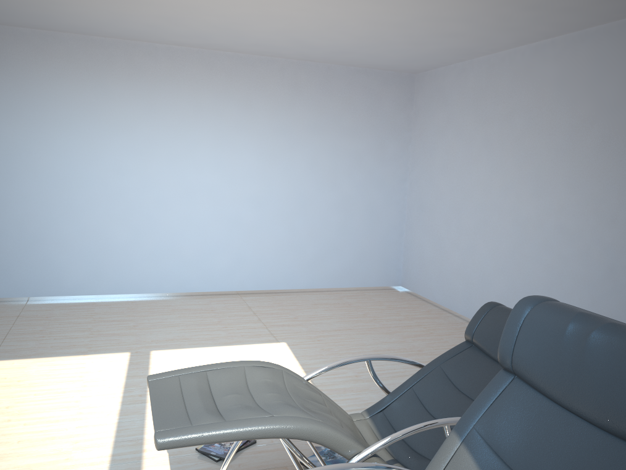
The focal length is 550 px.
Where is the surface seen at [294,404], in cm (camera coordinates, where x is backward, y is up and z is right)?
(-234, -73, -8)

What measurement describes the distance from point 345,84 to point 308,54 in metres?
0.80

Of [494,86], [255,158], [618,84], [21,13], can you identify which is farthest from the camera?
[255,158]

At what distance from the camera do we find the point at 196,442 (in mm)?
1979

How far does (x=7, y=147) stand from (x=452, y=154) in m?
4.97

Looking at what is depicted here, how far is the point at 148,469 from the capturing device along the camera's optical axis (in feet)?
9.74

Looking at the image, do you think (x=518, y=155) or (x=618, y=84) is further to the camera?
(x=518, y=155)

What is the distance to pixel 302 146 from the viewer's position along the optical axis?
6.93 m

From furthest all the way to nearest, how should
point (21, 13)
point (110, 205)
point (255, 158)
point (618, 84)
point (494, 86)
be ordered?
point (255, 158) → point (110, 205) → point (494, 86) → point (21, 13) → point (618, 84)

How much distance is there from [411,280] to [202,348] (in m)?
3.45

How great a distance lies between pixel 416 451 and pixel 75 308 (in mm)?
4541

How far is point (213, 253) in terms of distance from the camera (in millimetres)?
6748

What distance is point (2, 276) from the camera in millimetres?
6015

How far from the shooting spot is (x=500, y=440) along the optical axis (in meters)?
1.81

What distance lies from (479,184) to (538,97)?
3.81 feet

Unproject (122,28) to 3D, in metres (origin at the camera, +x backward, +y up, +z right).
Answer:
(-5.52, 2.08, -1.92)

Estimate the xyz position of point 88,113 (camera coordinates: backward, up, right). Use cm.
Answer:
(-607, 134, -249)

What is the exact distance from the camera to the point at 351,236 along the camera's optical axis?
24.1 feet

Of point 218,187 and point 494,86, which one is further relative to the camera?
point 218,187

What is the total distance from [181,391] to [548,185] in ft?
13.1

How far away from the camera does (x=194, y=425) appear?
2.03m

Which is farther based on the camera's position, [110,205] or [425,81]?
[425,81]

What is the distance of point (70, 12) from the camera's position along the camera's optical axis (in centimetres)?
501
